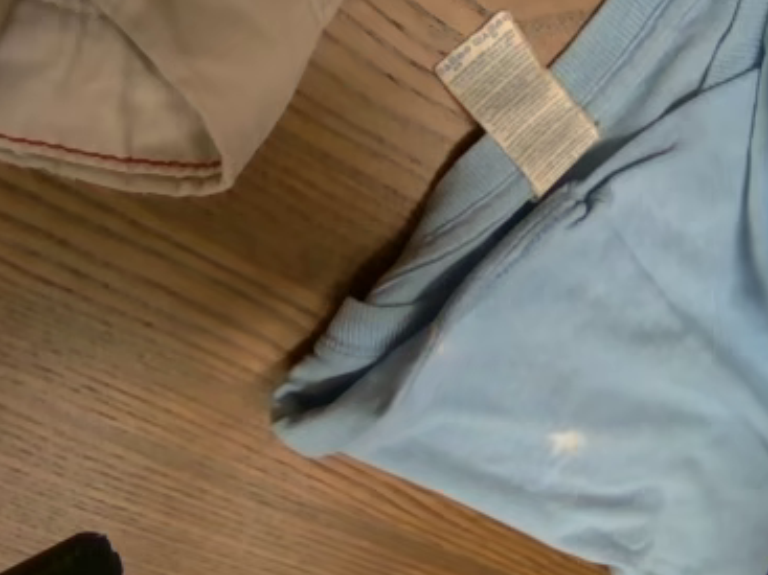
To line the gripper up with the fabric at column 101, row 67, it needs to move 3 inches left.
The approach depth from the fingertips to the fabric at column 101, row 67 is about 3 inches.
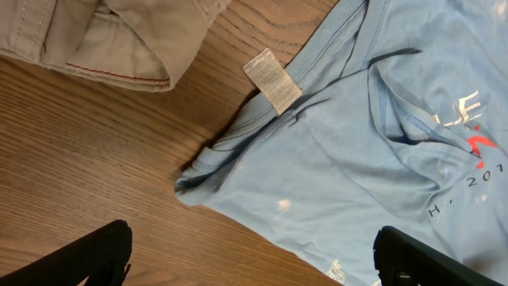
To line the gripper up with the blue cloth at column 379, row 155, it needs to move 5 inches right.
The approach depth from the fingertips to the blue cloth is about 6 inches.
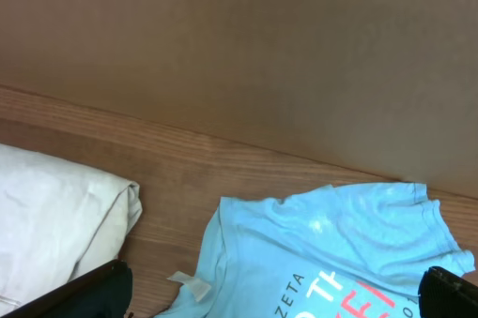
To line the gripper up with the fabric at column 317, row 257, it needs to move 2 inches right.
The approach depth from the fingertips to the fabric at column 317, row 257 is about 10 inches.
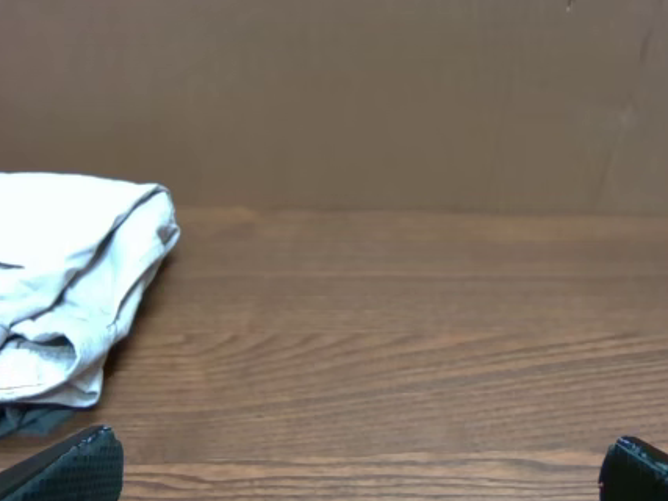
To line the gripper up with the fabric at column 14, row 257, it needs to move 10 inches left.
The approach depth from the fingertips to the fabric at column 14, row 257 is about 10 inches.
